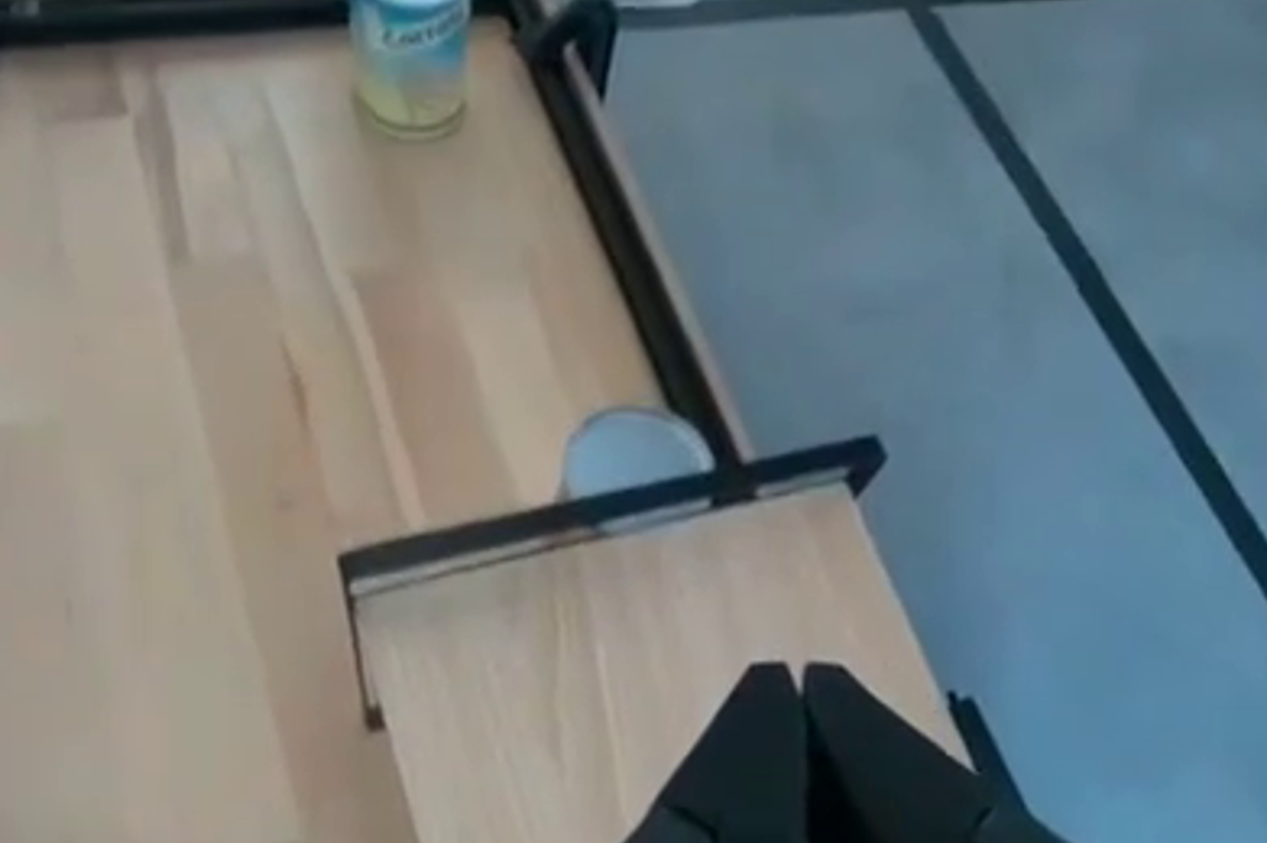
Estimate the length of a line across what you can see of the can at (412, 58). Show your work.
Actual span ~ 6.2 cm
Opposite edges: (354, 58), (464, 58)
Span in pixels = 464 - 354 = 110 px
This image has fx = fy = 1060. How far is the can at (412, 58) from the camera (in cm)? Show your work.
Distance from the camera = focal length * actual span / span in pixels = 1060 * 6.2 / 110 = 59.7 cm
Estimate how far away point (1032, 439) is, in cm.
173.3
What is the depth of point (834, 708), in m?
0.096
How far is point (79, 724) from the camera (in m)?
0.461
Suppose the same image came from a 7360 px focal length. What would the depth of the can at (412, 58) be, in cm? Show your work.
Distance from the camera = focal length * actual span / span in pixels = 7360 * 6.2 / 110 = 414.8 cm
